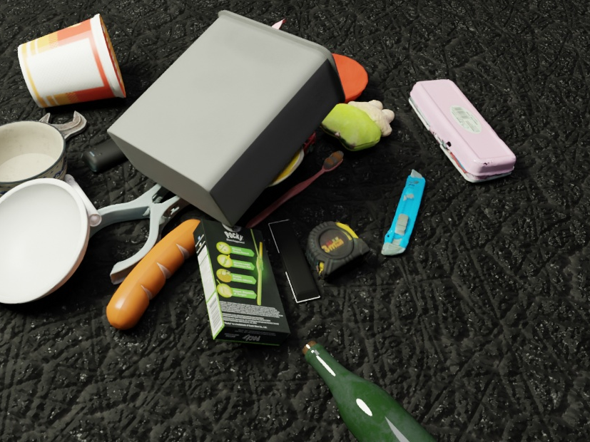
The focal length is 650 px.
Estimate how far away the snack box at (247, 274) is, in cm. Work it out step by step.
Endpoints: (222, 224), (245, 343)
True size ≈ 13.6 cm
Size in pixels = √((245 − 222)² + (343 − 224)²) = 121 px
Depth = focal length × true size / size in pixels = 650 × 13.6 / 121 = 73.1 cm
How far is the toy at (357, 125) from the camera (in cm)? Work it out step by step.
Endpoints: (321, 126), (391, 126)
True size ≈ 10.1 cm
Size in pixels = 391 − 321 = 70 px
Depth = focal length × true size / size in pixels = 650 × 10.1 / 70 = 93.8 cm
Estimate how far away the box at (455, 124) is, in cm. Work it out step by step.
Endpoints: (418, 81), (499, 177)
True size ≈ 18.3 cm
Size in pixels = √((499 − 418)² + (177 − 81)²) = 126 px
Depth = focal length × true size / size in pixels = 650 × 18.3 / 126 = 94.4 cm
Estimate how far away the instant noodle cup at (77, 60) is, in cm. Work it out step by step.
Endpoints: (26, 86), (116, 56)
True size ≈ 13.9 cm
Size in pixels = √((116 − 26)² + (86 − 56)²) = 95 px
Depth = focal length × true size / size in pixels = 650 × 13.9 / 95 = 95.1 cm
